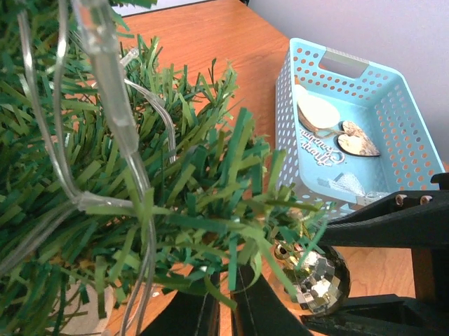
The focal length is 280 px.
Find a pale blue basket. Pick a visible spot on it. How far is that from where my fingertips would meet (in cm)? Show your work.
Where the fingertips would meet: at (226, 269), depth ≈ 9.5 cm
Pale blue basket: at (376, 101), depth ≈ 50.4 cm
Ahead = object depth - fingertip depth = 50.4 - 9.5 = 40.9 cm
Right of the fingertips ≈ 28.4 cm
Down from the fingertips ≈ -16.1 cm
Distance = sqrt(ahead^2 + right^2 + down^2) = sqrt(40.9^2 + 28.4^2 + (-16.1)^2) = 52.3 cm
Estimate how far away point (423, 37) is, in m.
0.501
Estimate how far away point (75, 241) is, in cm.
7.4
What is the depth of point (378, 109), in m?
0.495
